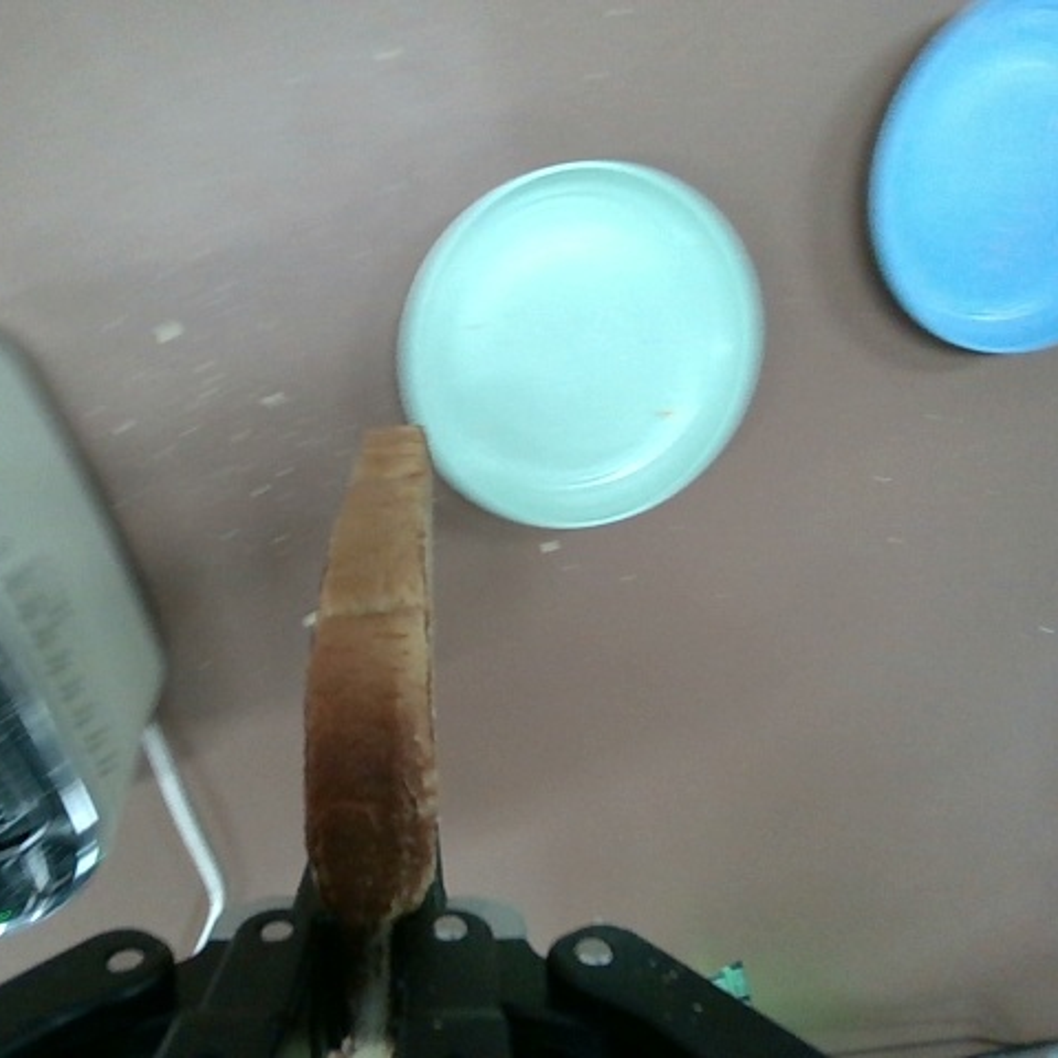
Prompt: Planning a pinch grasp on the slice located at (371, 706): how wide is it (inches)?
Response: around 0.7 in

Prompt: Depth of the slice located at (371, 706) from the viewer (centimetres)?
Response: around 12.4 cm

